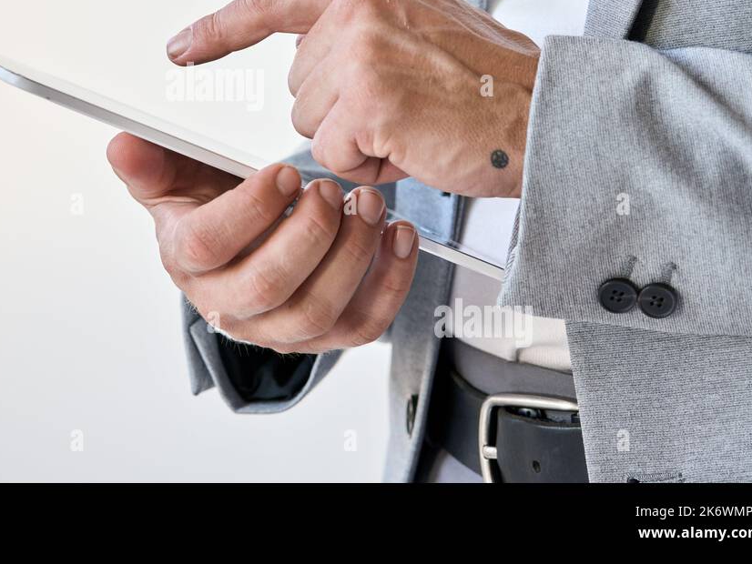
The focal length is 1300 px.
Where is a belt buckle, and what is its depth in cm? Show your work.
Location: (488, 422)
Endpoints: (478, 448), (543, 395)
Size in the image = sqrt((543 - 478)^2 + (448 - 395)^2) = 84 px
Physical size ≈ 3.4 cm
Distance = focal length * physical size / size in the image = 1300 * 3.4 / 84 = 52.6 cm
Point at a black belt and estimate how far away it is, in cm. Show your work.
Location: (505, 417)
Endpoints: (435, 377), (588, 470)
Size in the image = sqrt((588 - 435)^2 + (470 - 377)^2) = 179 px
Physical size ≈ 7.2 cm
Distance = focal length * physical size / size in the image = 1300 * 7.2 / 179 = 52.3 cm
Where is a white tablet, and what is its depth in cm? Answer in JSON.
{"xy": [156, 131], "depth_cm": 43.4}
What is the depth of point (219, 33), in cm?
47.6
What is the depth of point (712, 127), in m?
0.41
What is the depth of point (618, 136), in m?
0.42
